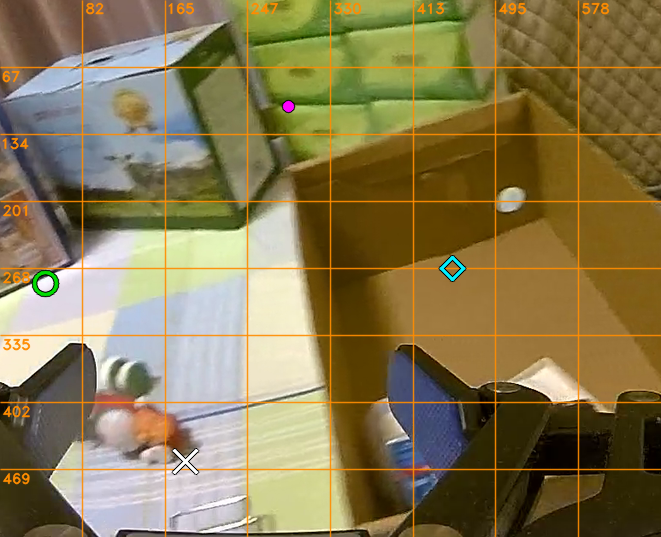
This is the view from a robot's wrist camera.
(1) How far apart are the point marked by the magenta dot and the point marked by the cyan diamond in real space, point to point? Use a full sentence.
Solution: The point marked by the cyan diamond lies at a distance from the point marked by the magenta dot of about 11.8 inches.
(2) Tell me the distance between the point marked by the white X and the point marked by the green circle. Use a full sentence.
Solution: Taking depth into account, the point marked by the white X and the point marked by the green circle are 14.6 inches apart.
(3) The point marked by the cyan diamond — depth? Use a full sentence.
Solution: The distance from the camera to the point marked by the cyan diamond is 22.2 inches.
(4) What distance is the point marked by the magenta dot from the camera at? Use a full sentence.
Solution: Looking through the camera, the point marked by the magenta dot is about 29.0 inches away.
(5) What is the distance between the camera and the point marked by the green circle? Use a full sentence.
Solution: The depth of the point marked by the green circle is 28.7 inches.
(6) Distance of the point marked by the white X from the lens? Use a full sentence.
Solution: The distance between the lens and the point marked by the white X is 18.6 inches.
